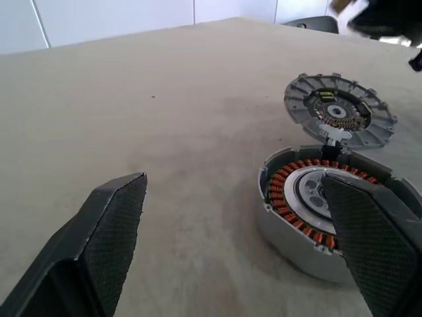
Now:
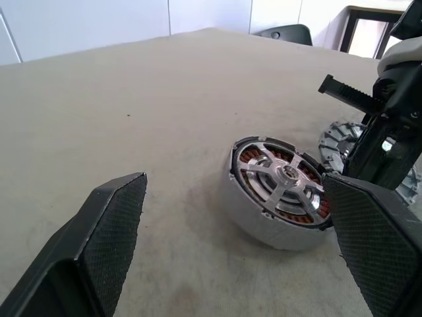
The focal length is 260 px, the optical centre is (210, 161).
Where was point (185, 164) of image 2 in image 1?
[214, 144]
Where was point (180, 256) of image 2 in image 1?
[211, 235]
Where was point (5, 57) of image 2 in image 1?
[35, 42]
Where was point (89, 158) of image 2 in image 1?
[115, 136]
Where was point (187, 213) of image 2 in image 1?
[217, 193]
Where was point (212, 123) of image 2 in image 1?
[241, 106]
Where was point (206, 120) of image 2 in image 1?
[234, 103]
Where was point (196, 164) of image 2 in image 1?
[225, 145]
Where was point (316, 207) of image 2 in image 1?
hidden
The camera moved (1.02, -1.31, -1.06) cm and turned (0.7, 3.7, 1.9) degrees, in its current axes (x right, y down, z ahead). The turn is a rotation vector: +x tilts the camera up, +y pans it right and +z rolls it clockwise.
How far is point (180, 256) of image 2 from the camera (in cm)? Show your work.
In image 1: (211, 235)
Lens distortion: small
Corrected for the turn = (211, 235) rotated by (-0.7, -3.7, -1.9) degrees = (197, 239)
Parallax in x = 197 - 180 = 17 px
Pixels from centre = 197 - 210 = -13 px
Depth = (focal length · move right - pixels from centre · move ahead) / parallax = (260 · 1.02 - (-13) · (-1.06)) / 17 = (265.2 - 13.78) / 17 = 251.42 / 17 = 14.8 cm
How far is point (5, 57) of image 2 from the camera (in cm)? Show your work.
In image 1: (35, 42)
Lens distortion: too large to triangulate
Depth by eye ≈ 42.4 cm
